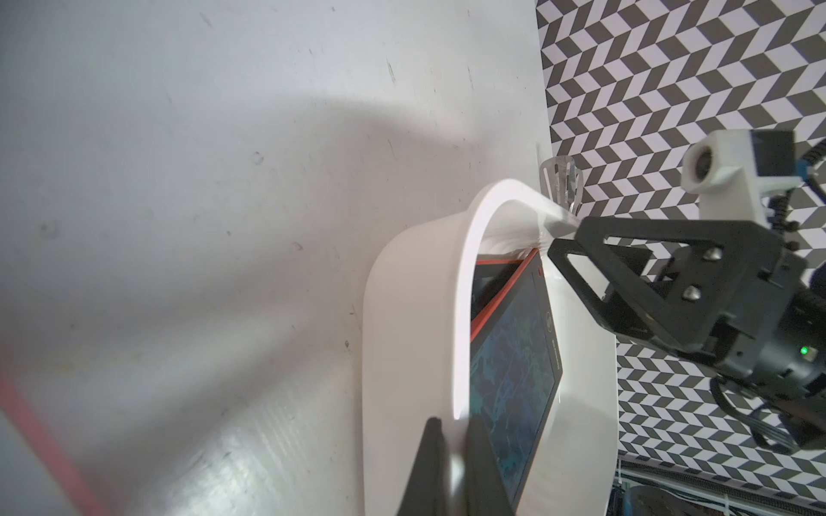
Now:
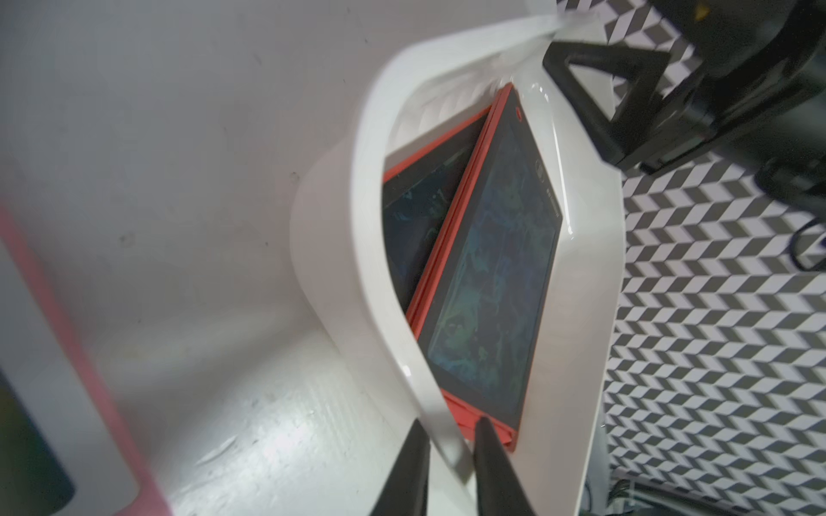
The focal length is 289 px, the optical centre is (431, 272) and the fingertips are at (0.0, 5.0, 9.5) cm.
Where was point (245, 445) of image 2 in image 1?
[215, 459]
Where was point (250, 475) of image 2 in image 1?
[223, 491]
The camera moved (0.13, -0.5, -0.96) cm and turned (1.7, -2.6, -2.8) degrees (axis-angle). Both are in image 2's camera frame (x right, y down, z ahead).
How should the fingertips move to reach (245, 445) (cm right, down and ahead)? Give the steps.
Same point in image 1: (215, 459)
Lens distortion: small, but non-square pixels can throw off triangulation
Estimated depth ≈ 10.7 cm
Right of the camera ≈ -7.0 cm
Down from the camera ≈ 6.0 cm
From the fingertips = (right, down, depth) - fingertips = (-7.0, 6.0, 10.7) - (0.0, 5.0, 9.5) = (-7.0, 1.0, 1.2) cm
Is that point where the fingertips would close? no
